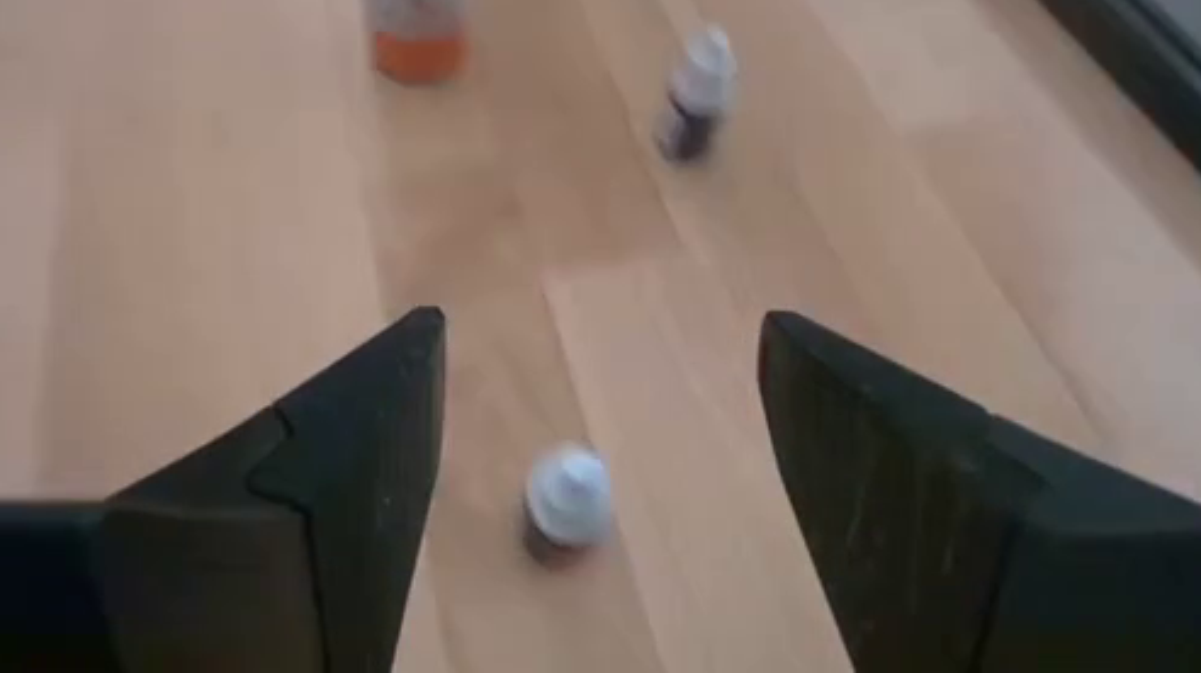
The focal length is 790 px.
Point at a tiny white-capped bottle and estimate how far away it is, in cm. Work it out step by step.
Pixel: (703, 86)
Endpoints: (669, 81), (726, 109)
Size in pixels = √((726 − 669)² + (109 − 81)²) = 64 px
Actual size ≈ 2.0 cm
Depth = focal length × actual size ÷ size in pixels = 790 × 2.0 ÷ 64 = 24.7 cm
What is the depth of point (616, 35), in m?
0.304
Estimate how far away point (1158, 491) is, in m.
0.062
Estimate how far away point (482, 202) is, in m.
0.255
